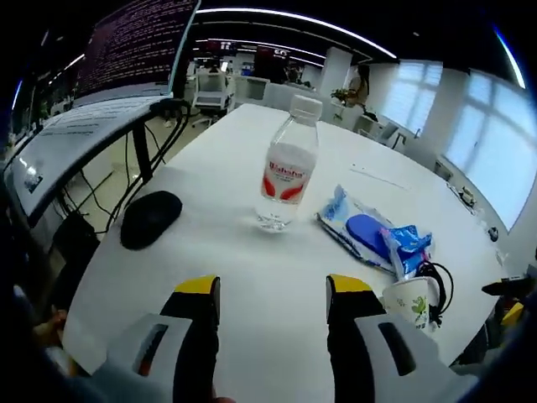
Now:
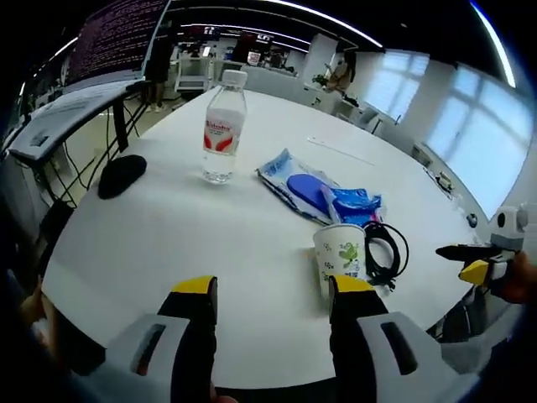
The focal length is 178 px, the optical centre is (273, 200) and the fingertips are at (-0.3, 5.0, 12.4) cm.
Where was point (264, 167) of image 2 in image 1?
[324, 210]
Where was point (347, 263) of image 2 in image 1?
[418, 317]
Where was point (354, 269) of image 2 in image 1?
[423, 321]
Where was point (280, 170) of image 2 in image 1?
[338, 211]
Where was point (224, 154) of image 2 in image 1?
[288, 203]
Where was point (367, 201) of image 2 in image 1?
[420, 240]
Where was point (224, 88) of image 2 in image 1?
[293, 120]
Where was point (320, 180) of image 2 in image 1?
[375, 219]
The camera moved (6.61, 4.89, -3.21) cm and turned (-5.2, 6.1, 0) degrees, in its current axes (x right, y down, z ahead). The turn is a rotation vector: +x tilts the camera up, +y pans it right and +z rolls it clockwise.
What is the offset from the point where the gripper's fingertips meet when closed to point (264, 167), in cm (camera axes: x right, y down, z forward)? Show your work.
In image 1: (324, 210)
Lens distortion: small
With the camera's turn undone = (324, 210) rotated by (5.2, -6.1, 0) degrees = (304, 194)
Disparity in x = 304 - 264 = 40 px
Pixels from centre = 304 - 273 = 31 px
Depth = (focal length × move right - pixels from centre × move ahead) / disparity = (178 × 6.61 - 31 × (-3.21)) / 40 = (1176.58 - (-99.51)) / 40 = 1276.09 / 40 = 31.9 cm
Right of the camera = (x - centre x) × depth / focal length = (264 - 273) × 31.9 / 178 = -1.6 cm
Down from the camera = (y - centre y) × depth / focal length = (167 - 200) × 31.9 / 178 = -5.9 cm
From the fingertips = (right, down, depth) - fingertips = (-1.6, -5.9, 31.9) - (-0.3, 5.0, 12.4) = (-1.3, -10.9, 19.5) cm
Between the fingers? no
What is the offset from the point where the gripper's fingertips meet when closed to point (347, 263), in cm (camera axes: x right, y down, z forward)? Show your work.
In image 1: (418, 317)
Lens distortion: too large to triangulate
Estimated depth ≈ 17.2 cm
Right of the camera ≈ 8.0 cm
Down from the camera ≈ 6.9 cm
From the fingertips = (right, down, depth) - fingertips = (8.0, 6.9, 17.2) - (-0.3, 5.0, 12.4) = (8.3, 1.9, 4.8) cm
Between the fingers? no
